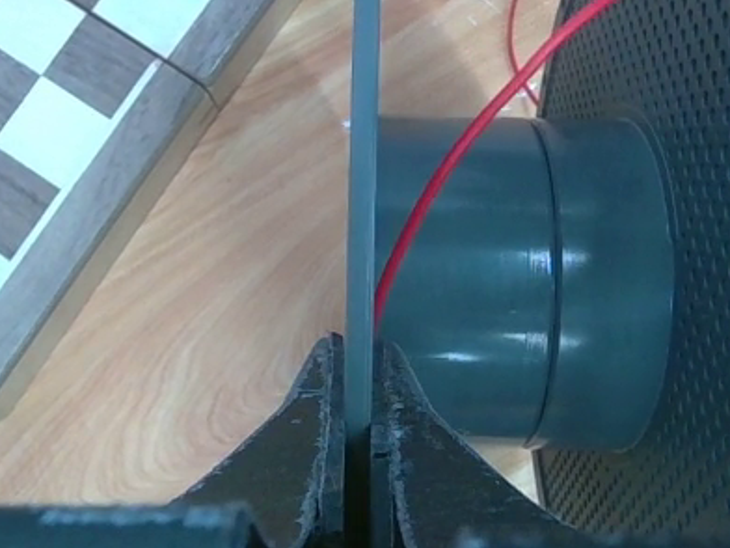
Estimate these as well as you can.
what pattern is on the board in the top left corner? grey and white checks
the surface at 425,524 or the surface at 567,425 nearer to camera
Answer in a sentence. Measured from the camera, the closer of the surface at 425,524 and the surface at 567,425 is the surface at 425,524.
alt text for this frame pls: Gripper view of a dark, glossy cylinder and a red cord over a wood-grain surface, with a checkered board in the corner.
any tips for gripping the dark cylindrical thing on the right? Its surface looks smooth and shiny, so grip it firmly and evenly, and keep the red cord out of the jaws.
